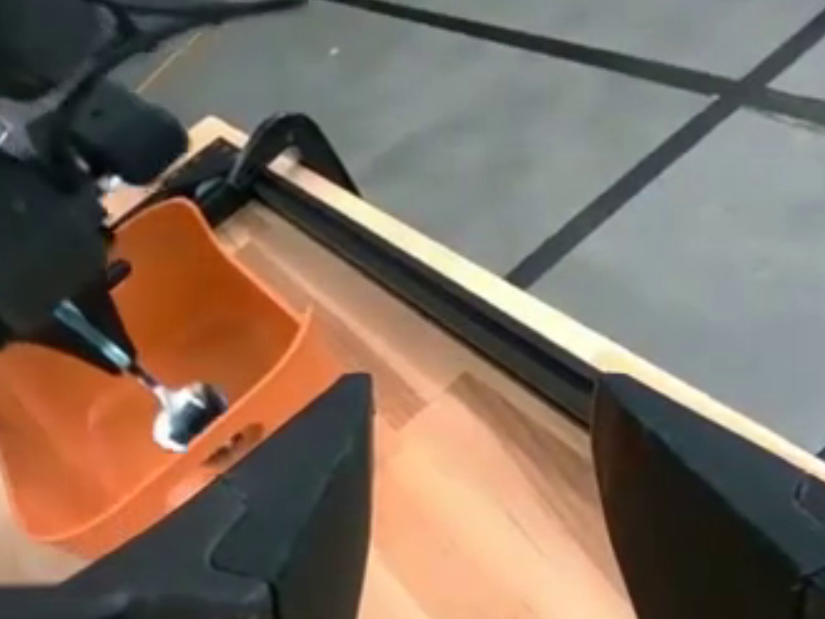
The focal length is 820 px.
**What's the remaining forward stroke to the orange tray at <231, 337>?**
34.3 cm

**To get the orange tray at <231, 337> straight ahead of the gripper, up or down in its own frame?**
Down

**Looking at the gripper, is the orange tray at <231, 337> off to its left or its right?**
Left

